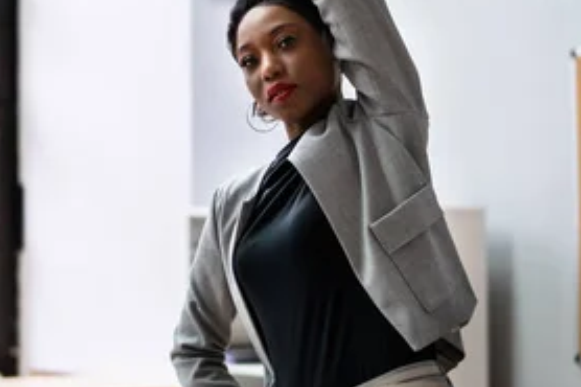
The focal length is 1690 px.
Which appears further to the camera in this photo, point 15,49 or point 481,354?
point 15,49

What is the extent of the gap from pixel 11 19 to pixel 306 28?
10.7ft

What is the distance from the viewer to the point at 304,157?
2144mm

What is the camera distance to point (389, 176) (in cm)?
213

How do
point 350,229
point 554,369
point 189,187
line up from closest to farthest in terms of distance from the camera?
1. point 350,229
2. point 554,369
3. point 189,187

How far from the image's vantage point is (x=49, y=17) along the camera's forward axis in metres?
5.28

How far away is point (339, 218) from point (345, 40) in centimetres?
23

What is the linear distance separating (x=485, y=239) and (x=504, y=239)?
6 cm

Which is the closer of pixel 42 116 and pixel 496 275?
pixel 496 275

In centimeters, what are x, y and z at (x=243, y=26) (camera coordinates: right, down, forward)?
(-6, -22, 222)

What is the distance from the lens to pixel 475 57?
4.42 meters

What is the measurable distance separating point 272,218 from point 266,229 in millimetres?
18

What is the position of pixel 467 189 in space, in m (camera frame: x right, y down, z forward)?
(0.47, -0.01, 4.45)

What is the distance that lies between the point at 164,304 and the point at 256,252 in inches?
113

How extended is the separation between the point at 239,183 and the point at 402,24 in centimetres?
241

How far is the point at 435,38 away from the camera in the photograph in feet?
14.9

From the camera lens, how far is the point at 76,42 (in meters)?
5.21

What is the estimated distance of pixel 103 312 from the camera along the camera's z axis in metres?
5.11

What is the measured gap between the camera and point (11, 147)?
17.3 ft

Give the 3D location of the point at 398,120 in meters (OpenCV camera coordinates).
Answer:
(0.14, -0.09, 2.16)

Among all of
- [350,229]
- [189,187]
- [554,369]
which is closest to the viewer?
[350,229]

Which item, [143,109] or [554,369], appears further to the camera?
[143,109]

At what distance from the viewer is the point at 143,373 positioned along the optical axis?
508cm
